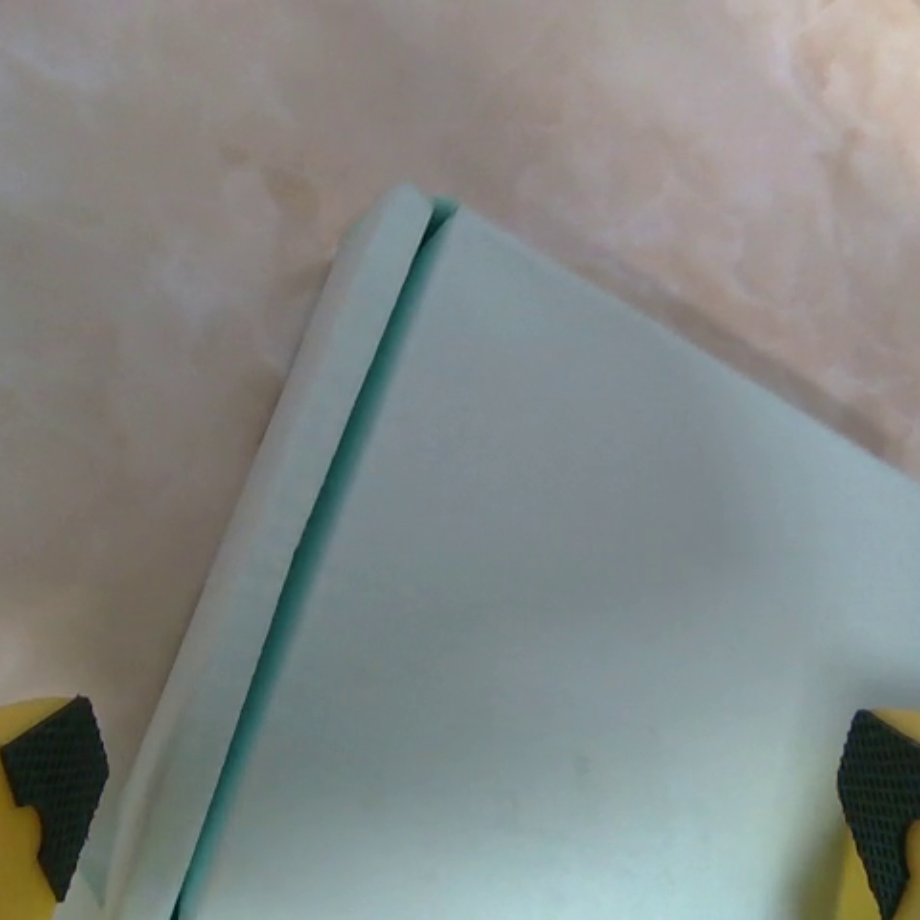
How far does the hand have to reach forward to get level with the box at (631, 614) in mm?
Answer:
25
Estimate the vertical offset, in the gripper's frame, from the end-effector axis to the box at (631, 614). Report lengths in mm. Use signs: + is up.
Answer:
+1
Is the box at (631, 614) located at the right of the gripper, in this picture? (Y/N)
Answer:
Y
